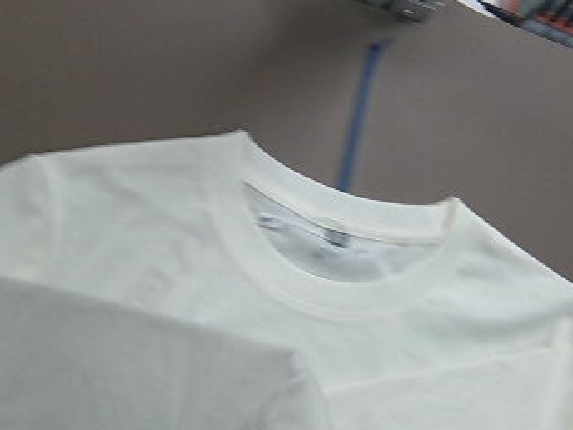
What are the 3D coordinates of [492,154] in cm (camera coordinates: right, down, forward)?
(14.1, -4.2, 53.4)

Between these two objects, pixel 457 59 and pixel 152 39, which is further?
pixel 457 59

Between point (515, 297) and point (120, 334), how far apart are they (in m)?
0.261

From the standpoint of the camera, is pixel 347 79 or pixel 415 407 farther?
pixel 347 79

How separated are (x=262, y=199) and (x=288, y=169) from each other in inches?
1.07

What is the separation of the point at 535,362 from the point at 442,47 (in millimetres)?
222

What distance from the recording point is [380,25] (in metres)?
0.530

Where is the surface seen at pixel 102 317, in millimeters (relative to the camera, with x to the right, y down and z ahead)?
(-97, 54, 409)

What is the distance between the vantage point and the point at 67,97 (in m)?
0.455

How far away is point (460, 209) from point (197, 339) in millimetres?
203

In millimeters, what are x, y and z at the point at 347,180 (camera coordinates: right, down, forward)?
(39, -22, 496)

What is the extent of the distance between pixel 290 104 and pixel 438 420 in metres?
0.218

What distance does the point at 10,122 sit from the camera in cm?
44.1

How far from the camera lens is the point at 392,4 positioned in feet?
1.739

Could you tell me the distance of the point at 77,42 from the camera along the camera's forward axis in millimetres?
463

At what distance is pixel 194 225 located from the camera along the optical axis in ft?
1.493

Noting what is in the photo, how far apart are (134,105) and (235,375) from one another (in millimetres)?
172

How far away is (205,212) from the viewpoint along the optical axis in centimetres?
45.9

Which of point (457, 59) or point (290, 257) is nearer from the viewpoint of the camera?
point (290, 257)

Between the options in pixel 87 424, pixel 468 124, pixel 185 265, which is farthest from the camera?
pixel 468 124

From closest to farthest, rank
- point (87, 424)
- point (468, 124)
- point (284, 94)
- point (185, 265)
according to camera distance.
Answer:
point (87, 424), point (185, 265), point (284, 94), point (468, 124)

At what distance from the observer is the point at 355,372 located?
1.535ft

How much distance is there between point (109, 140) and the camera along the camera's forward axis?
456 millimetres
